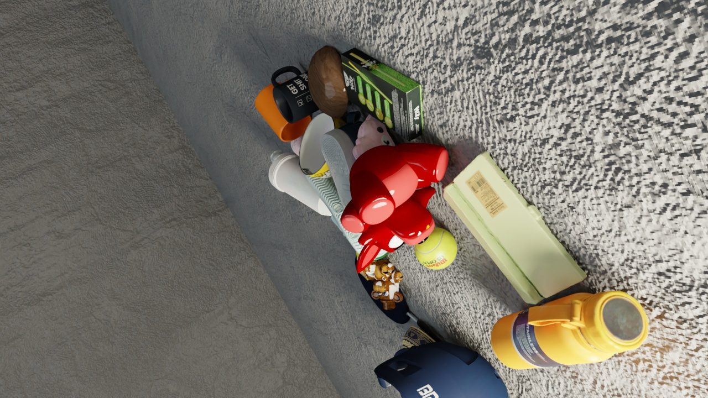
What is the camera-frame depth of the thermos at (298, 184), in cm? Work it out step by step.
Edges: (272, 152), (330, 216)
Real size across the line of sight ≈ 19.8 cm
Size in pixels = sqrt((330 - 272)^2 + (216 - 152)^2) = 86 px
Focal length ≈ 510 px
Depth = focal length * real size / size in pixels = 510 * 19.8 / 86 = 117.4 cm
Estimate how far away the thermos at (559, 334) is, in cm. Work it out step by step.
Edges: (490, 336), (648, 321)
Real size across the line of sight ≈ 19.0 cm
Size in pixels = sqrt((648 - 490)^2 + (336 - 321)^2) = 159 px
Depth = focal length * real size / size in pixels = 510 * 19.0 / 159 = 60.9 cm
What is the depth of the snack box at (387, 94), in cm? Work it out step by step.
Edges: (341, 62), (423, 120)
Real size across the line of sight ≈ 14.2 cm
Size in pixels = sqrt((423 - 341)^2 + (120 - 62)^2) = 100 px
Depth = focal length * real size / size in pixels = 510 * 14.2 / 100 = 72.4 cm
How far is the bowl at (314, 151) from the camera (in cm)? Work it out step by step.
Edges: (328, 115), (309, 176)
Real size across the line of sight ≈ 11.5 cm
Size in pixels = sqrt((328 - 309)^2 + (176 - 115)^2) = 64 px
Depth = focal length * real size / size in pixels = 510 * 11.5 / 64 = 91.6 cm
